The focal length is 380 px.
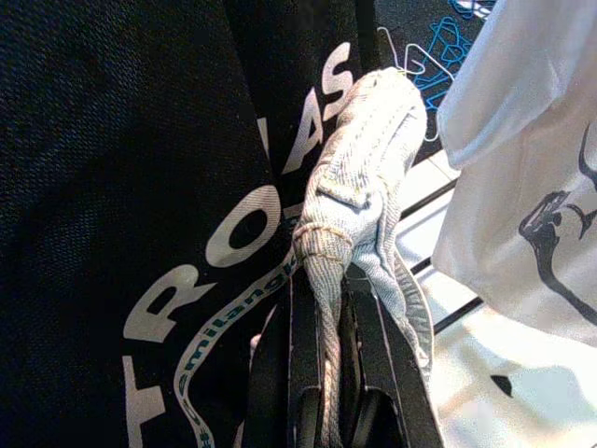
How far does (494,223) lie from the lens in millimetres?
543

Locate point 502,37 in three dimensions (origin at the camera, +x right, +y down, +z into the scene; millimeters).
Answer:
(208, -189, 393)

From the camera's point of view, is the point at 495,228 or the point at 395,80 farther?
the point at 495,228

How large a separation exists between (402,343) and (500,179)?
495 mm

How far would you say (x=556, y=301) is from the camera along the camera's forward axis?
1.615 ft

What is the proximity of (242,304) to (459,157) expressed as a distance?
411 millimetres

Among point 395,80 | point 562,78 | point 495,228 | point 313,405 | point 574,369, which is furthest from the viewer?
point 574,369

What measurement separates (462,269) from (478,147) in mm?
264

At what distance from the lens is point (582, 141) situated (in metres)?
0.396

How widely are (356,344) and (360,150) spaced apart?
2.02 inches

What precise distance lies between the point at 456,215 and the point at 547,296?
16.5 centimetres

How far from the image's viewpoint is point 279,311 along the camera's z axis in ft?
0.276

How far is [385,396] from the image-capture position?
66mm

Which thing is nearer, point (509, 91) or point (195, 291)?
point (195, 291)

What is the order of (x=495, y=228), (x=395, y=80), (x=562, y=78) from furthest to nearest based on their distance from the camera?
(x=495, y=228), (x=562, y=78), (x=395, y=80)

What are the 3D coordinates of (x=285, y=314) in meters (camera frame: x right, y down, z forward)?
(-0.004, 0.021, 0.083)

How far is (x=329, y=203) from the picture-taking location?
9.2 centimetres

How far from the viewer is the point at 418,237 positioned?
3.000ft

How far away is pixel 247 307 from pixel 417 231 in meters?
0.806

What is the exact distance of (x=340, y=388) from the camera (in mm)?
72

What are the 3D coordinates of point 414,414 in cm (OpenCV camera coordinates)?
(1.9, 3.3, 6.3)

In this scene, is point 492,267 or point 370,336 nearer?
point 370,336

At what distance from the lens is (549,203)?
0.457 meters
